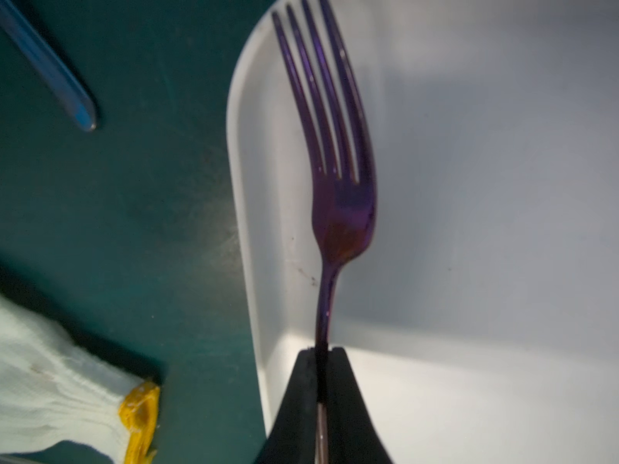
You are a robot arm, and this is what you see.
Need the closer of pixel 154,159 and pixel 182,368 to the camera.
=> pixel 154,159
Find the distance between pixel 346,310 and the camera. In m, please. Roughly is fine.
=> 0.10
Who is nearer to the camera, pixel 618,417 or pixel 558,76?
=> pixel 558,76
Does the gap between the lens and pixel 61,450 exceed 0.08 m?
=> yep
